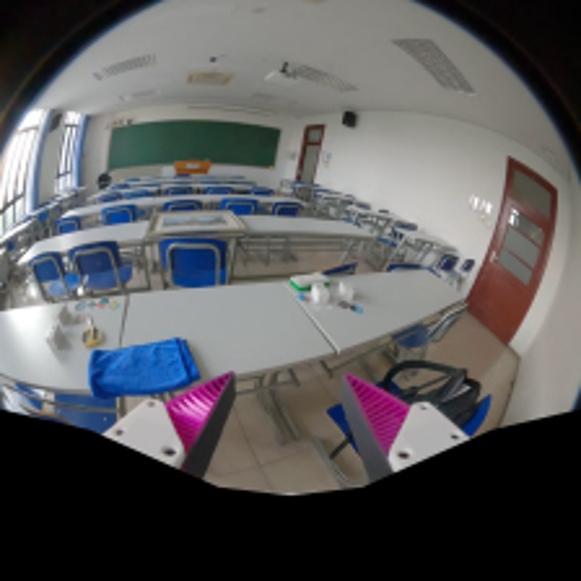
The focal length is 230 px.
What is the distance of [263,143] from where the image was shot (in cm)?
627.2

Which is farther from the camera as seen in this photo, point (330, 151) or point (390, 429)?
point (330, 151)

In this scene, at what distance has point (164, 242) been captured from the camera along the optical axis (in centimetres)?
105.0

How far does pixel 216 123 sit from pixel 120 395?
288.92 inches

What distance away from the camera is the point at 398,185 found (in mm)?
3824

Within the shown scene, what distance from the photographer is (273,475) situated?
0.850 metres

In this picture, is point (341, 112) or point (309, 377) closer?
point (309, 377)

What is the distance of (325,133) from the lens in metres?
5.326

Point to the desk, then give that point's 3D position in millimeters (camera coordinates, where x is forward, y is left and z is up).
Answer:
(260, 325), at (674, 91, -108)

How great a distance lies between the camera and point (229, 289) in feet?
2.645

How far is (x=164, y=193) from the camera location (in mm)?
2474

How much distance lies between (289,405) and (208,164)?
583.4cm

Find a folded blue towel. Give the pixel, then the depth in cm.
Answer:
[138, 369], 42.0 cm

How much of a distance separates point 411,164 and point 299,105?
11.402ft

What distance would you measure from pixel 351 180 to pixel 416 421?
5.701m

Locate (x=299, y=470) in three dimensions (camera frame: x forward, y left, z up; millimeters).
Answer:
(896, -45, -944)

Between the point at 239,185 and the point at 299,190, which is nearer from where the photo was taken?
the point at 239,185

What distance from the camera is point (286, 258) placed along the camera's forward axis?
3019 mm

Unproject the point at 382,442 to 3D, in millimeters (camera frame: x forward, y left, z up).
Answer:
(73, -39, -64)
